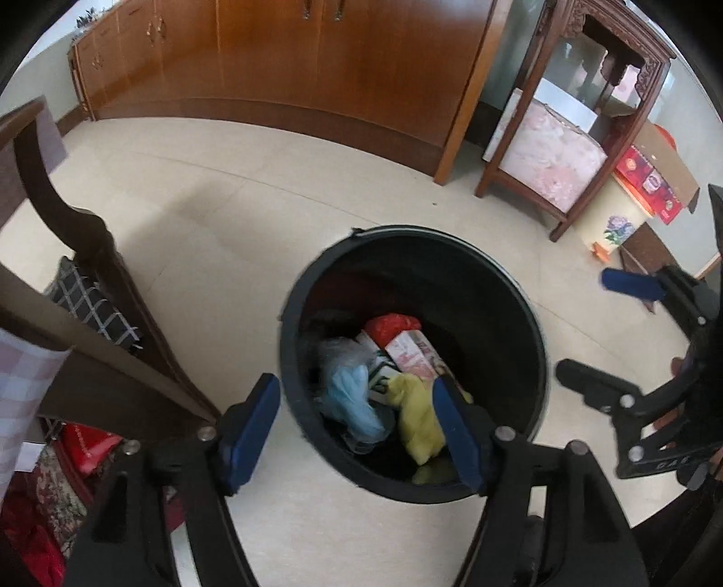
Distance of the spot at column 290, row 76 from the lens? 0.565m.
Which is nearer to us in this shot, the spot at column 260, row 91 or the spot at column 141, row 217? The spot at column 141, row 217.
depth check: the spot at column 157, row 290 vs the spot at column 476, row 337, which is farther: The spot at column 157, row 290.
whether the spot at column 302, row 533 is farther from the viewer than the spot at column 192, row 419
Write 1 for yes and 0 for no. 1
